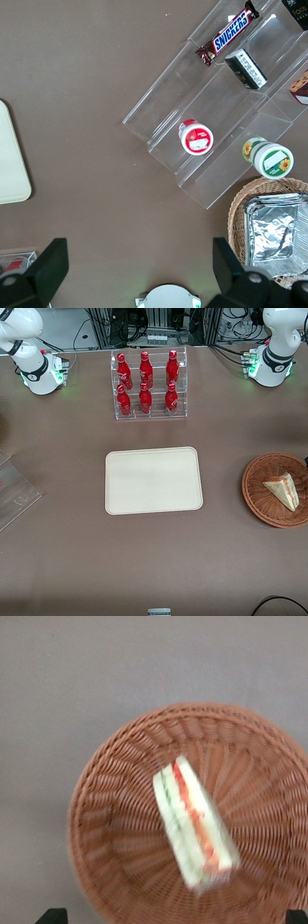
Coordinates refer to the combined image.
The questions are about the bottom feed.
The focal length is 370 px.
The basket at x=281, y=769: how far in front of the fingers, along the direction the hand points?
271 millimetres
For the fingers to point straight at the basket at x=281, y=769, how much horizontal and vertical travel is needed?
100 millimetres to the right; 39 millimetres up
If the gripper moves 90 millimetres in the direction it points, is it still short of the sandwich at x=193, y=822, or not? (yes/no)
yes
